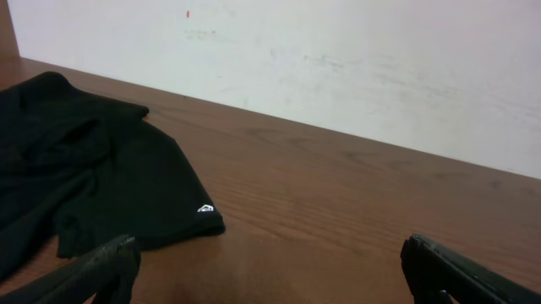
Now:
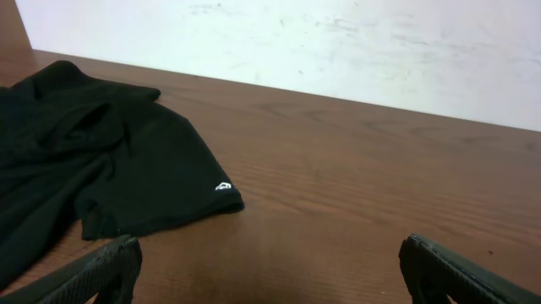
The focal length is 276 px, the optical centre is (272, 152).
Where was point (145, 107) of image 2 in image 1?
[133, 125]
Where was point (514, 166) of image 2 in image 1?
[480, 202]
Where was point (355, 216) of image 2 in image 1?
[332, 244]
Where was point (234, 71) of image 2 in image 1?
[223, 95]
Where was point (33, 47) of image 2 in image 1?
[21, 55]
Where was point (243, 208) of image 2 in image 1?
[223, 231]
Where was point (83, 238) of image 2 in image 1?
[58, 255]
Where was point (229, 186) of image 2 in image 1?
[211, 208]
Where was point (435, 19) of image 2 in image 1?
[413, 62]
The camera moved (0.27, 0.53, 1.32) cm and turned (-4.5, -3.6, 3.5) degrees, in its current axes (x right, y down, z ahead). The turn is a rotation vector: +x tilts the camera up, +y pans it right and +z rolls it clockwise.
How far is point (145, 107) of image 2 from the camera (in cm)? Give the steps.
In image 1: (133, 125)
Lens distortion: small
Without the rotation = (133, 125) rotated by (4.5, 3.6, -3.5) degrees = (151, 112)
Shift in x = 151 - 145 = 6 px, too small to triangulate
Depth by eye: about 40.4 cm
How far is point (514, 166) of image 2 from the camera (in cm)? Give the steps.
In image 1: (480, 202)
Lens distortion: small
Without the rotation = (480, 202) rotated by (4.5, 3.6, -3.5) degrees = (509, 168)
Shift in x = 509 - 514 = -5 px, too small to triangulate
Depth by eye: about 46.8 cm
